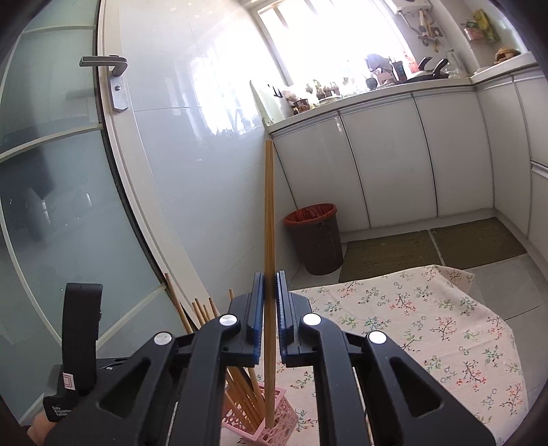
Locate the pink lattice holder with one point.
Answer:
(277,417)

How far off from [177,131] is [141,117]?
13.8 centimetres

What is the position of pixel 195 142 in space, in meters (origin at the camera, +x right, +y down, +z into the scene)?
(-0.256, -0.291, 0.654)

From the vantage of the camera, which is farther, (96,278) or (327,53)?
(327,53)

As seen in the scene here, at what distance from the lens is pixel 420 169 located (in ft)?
2.683

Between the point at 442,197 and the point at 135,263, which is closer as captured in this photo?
the point at 135,263

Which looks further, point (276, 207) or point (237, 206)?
point (276, 207)

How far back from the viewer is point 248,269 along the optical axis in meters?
0.803

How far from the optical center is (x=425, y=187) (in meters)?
0.838

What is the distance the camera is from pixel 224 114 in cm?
79.8

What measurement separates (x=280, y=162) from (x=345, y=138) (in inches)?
15.38

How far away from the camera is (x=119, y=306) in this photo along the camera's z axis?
29.8cm

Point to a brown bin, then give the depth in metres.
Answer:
(317, 237), 0.934 metres

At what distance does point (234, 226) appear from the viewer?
0.770 m

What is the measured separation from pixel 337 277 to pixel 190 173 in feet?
2.546

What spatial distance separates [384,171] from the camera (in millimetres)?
914

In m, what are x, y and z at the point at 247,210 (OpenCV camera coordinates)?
(-0.092, -0.069, 0.851)

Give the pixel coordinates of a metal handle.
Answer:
(116, 72)

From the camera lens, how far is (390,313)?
333 millimetres

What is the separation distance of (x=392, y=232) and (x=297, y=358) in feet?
3.864
